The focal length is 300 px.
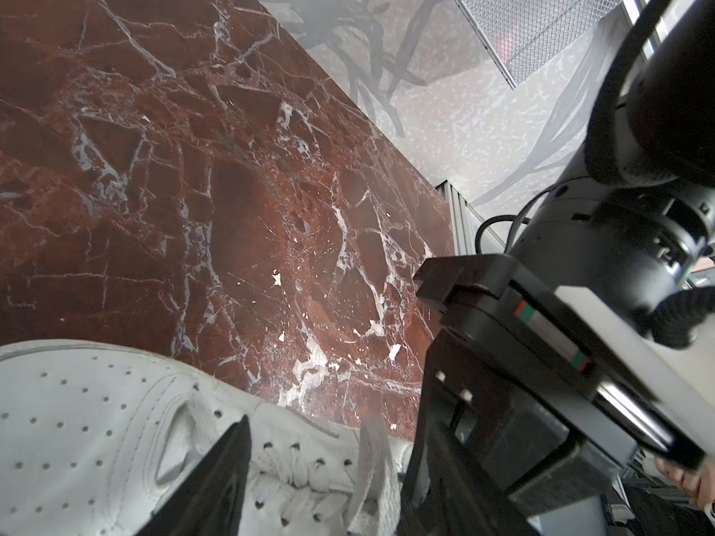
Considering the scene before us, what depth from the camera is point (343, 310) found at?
0.314 meters

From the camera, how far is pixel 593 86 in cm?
57.2

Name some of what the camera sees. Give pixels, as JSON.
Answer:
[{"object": "lace", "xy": [371, 456]}]

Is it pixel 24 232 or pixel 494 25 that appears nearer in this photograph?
pixel 24 232

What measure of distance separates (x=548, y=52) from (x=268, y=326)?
21.13 inches

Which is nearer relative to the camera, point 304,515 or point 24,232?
point 304,515

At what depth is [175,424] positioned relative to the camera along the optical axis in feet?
0.391

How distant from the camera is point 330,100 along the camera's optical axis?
48.6 cm

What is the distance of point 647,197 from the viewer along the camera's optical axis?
0.382 ft

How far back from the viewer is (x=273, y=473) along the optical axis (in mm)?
125

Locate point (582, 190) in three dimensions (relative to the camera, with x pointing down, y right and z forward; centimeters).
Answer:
(-3.0, 9.1, 12.9)

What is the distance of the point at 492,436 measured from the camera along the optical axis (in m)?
0.100

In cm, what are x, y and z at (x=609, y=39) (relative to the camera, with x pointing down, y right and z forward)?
(-35.3, 41.3, 52.2)

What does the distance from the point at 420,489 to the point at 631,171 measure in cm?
14.2

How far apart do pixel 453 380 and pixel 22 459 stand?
160mm

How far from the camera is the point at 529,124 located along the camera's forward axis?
628 mm

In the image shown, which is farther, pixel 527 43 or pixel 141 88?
pixel 527 43

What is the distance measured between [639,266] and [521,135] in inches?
25.00
